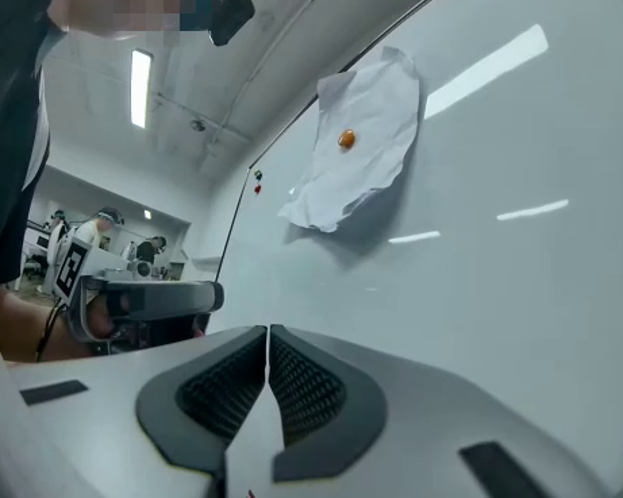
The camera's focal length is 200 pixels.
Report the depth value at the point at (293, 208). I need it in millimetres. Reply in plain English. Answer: The estimated depth of the point at (293, 208) from the camera is 344 millimetres.
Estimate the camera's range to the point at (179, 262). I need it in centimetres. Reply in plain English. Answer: The estimated depth of the point at (179, 262) from the camera is 374.0 centimetres.
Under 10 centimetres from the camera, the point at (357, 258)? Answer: nope
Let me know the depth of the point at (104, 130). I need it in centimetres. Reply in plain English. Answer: The point at (104, 130) appears at a camera distance of 222.8 centimetres.
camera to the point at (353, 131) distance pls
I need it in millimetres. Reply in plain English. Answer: From where the picture was taken, the point at (353, 131) is about 283 millimetres away.
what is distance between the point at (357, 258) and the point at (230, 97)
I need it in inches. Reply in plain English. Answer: The direct distance between the point at (357, 258) and the point at (230, 97) works out to 107.4 inches.
